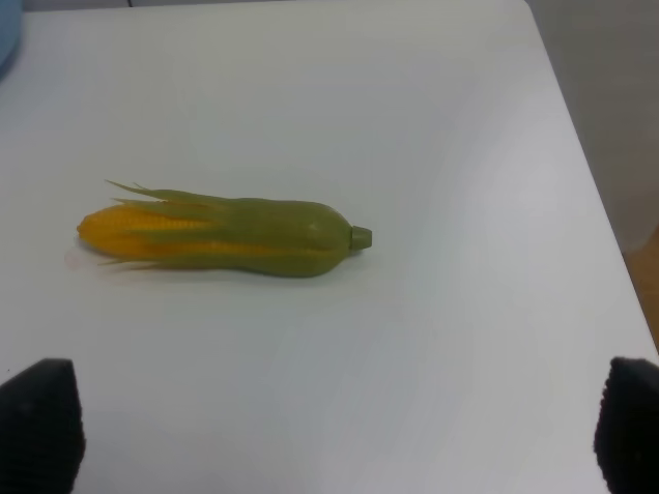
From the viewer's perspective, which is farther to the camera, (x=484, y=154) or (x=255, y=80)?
(x=255, y=80)

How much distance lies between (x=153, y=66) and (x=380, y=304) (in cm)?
31.3

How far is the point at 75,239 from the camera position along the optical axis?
458 mm

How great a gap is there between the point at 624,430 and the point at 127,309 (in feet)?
1.194

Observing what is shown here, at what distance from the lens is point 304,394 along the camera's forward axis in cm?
39.1

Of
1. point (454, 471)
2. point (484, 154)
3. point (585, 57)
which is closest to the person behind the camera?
point (454, 471)

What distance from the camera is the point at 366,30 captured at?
0.608 metres

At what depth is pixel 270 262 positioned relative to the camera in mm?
429

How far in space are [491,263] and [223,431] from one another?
217 mm

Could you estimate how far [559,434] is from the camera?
1.240 ft

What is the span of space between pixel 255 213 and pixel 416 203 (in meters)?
0.131

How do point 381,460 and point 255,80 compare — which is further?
point 255,80

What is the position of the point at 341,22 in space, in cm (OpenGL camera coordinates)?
(1.2, 21.8, -61.4)

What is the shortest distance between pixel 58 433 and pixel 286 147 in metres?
0.423

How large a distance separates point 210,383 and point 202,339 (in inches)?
1.26

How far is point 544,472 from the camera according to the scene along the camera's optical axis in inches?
14.35

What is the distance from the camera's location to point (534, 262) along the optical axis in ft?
1.482

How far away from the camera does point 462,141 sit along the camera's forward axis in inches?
20.57

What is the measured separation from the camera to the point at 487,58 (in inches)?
23.05

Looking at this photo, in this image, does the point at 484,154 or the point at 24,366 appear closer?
the point at 24,366

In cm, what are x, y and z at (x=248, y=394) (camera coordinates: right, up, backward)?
(-5.0, -9.1, -39.1)

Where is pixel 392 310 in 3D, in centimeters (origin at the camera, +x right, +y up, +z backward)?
(4.3, -4.3, -42.7)

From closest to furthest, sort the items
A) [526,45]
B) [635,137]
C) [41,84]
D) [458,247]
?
[458,247]
[41,84]
[526,45]
[635,137]
